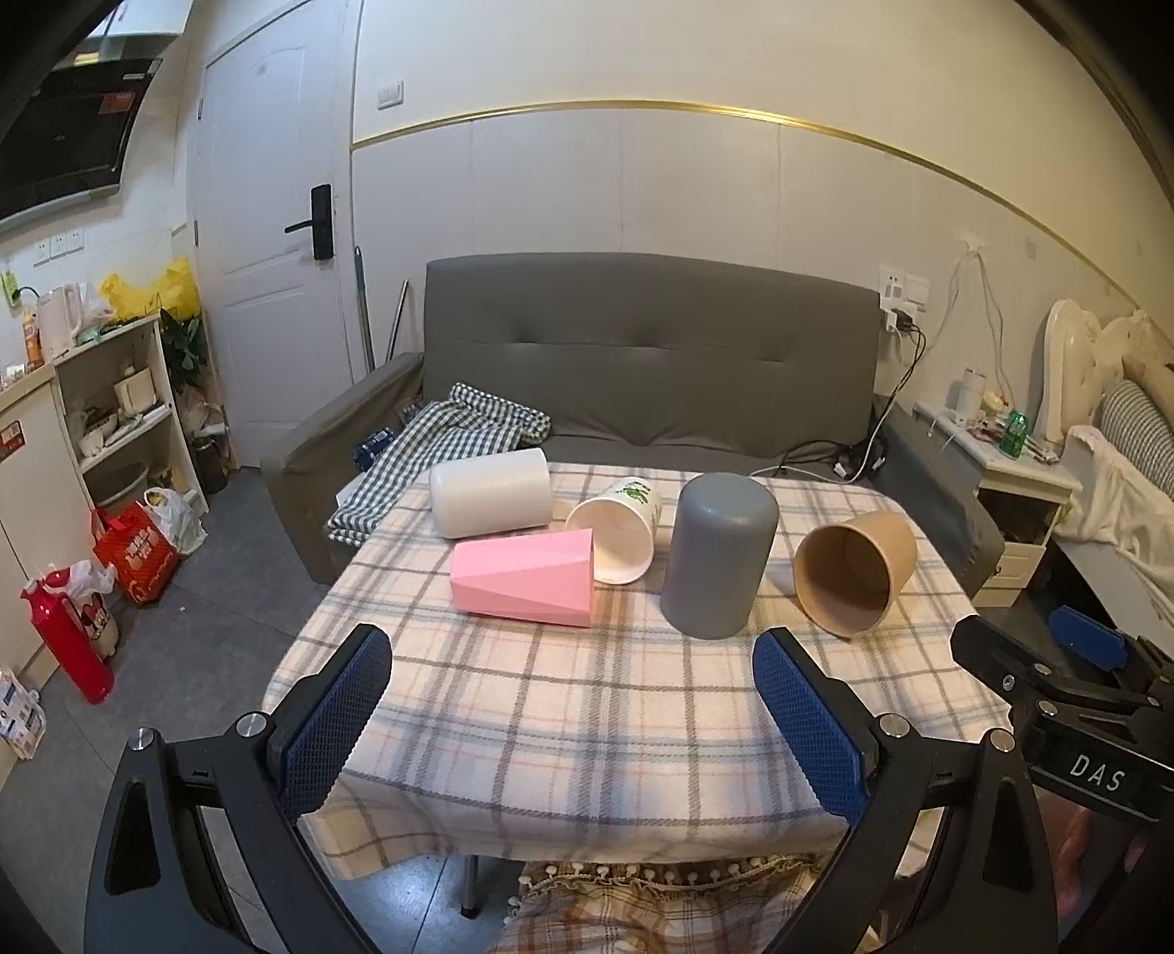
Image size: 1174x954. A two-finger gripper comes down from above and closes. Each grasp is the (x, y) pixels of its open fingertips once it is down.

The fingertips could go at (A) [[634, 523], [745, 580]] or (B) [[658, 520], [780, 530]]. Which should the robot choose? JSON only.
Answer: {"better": "B", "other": "slips"}

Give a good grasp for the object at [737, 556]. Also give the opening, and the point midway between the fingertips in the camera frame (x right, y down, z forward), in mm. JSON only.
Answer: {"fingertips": [[660, 520], [786, 549]], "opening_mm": 89, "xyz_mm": [102, 22, 287]}

